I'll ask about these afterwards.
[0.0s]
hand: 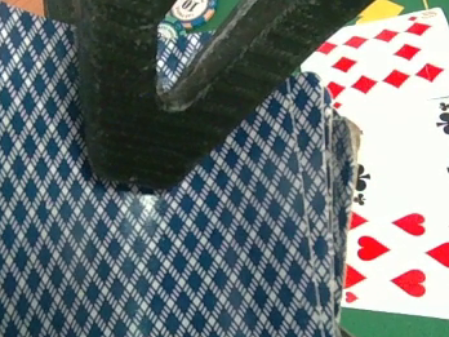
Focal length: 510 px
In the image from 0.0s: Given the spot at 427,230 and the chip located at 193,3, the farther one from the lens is the chip located at 193,3.
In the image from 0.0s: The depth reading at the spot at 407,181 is 0.281 m.
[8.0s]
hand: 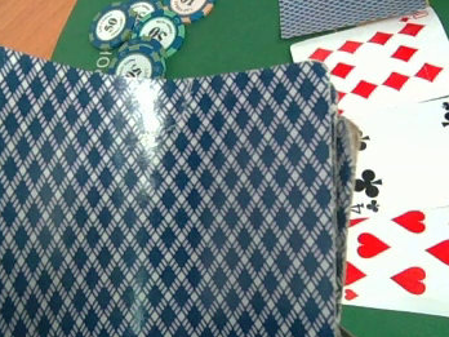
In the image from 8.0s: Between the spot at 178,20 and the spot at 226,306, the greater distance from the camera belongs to the spot at 178,20.
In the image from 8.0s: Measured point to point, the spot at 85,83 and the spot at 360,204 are 0.228 m apart.
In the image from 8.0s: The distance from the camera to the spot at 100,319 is 0.069 m.
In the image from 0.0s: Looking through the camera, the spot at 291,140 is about 0.075 m away.
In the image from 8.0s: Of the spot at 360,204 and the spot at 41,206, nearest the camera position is the spot at 41,206.
